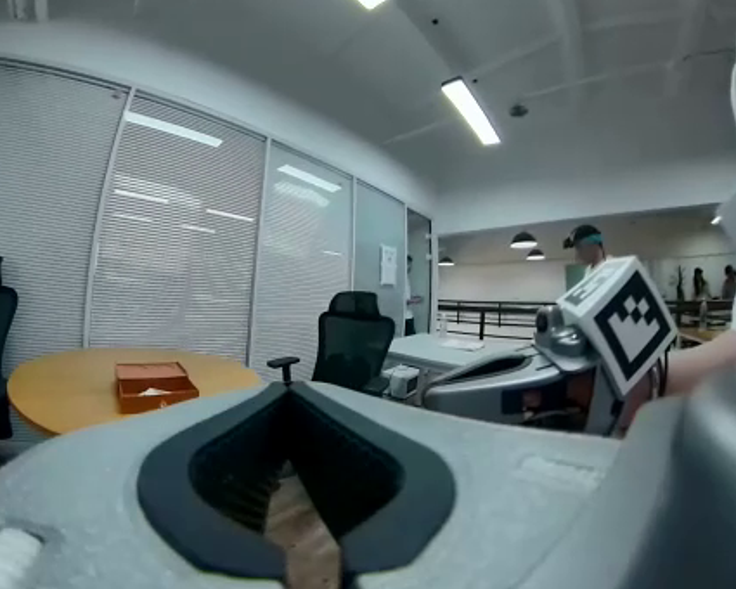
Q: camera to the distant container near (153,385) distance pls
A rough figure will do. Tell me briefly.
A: 0.7 m or so.
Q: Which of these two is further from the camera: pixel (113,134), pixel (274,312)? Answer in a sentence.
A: Pixel (274,312) lies farther out.
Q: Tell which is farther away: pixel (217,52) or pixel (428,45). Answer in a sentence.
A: My answer is pixel (428,45).
